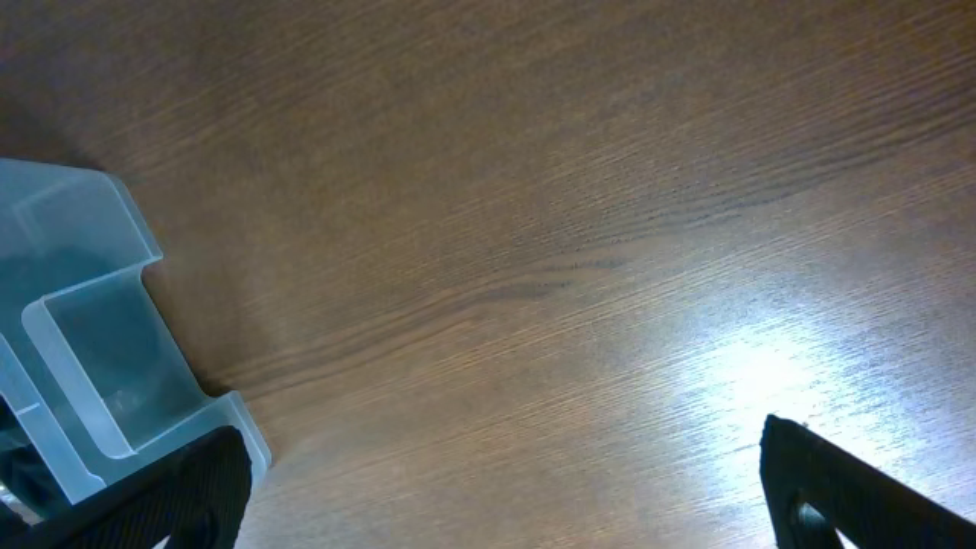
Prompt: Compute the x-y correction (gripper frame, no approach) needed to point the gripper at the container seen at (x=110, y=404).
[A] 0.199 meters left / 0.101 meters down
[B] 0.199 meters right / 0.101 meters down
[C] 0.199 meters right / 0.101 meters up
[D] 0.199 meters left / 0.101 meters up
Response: [A]

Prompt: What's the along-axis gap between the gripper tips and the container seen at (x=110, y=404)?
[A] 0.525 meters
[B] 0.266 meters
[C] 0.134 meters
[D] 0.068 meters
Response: [C]

